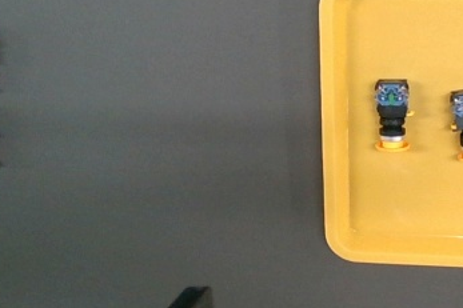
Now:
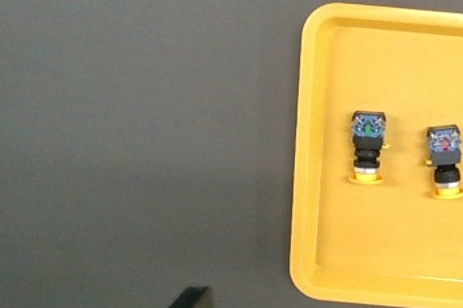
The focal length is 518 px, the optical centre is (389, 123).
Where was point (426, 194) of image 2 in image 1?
[452, 157]
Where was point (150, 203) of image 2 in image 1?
[188, 179]
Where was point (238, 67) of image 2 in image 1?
[259, 43]
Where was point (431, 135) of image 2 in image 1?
[455, 100]
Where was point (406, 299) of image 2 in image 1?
[438, 258]
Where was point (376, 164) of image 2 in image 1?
[402, 131]
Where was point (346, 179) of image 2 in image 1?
[373, 147]
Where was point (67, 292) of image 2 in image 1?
[121, 264]
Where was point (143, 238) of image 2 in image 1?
[185, 211]
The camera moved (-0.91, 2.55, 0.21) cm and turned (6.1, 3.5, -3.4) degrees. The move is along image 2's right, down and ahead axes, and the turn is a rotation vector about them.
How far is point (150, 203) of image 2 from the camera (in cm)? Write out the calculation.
Same point in image 1: (188, 179)
Lens distortion: small
Without the rotation = (188, 179) rotated by (-6.1, -3.5, 3.4) degrees = (142, 224)
Shift in y = 224 − 203 = 21 px
Pixels from centre = 224 − 123 = 101 px
Depth = (focal length × move down − pixels from centre × move ahead) / shift = (518 × 2.55 − 101 × 0.21) / 21 = (1320.9 − 21.21) / 21 = 1299.69 / 21 = 61.9 cm
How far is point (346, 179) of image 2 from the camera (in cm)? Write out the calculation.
Same point in image 1: (373, 147)
Lens distortion: small
Without the rotation = (373, 147) rotated by (-6.1, -3.5, 3.4) degrees = (338, 201)
Shift in y = 201 − 179 = 22 px
Pixels from centre = 201 − 123 = 78 px
Depth = (focal length × move down − pixels from centre × move ahead) / shift = (518 × 2.55 − 78 × 0.21) / 22 = (1320.9 − 16.38) / 22 = 1304.52 / 22 = 59.3 cm
